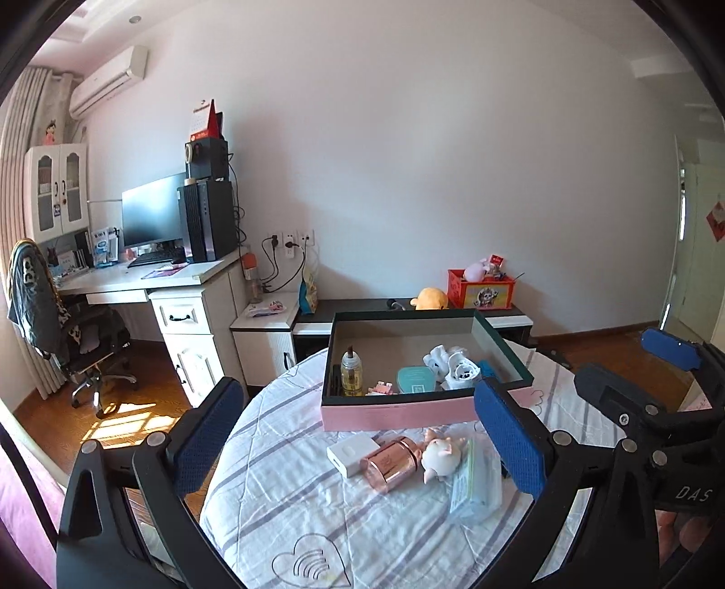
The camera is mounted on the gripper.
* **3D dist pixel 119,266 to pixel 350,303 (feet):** 5
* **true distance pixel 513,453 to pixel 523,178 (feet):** 6
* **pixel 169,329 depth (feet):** 3
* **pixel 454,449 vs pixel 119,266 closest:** pixel 454,449
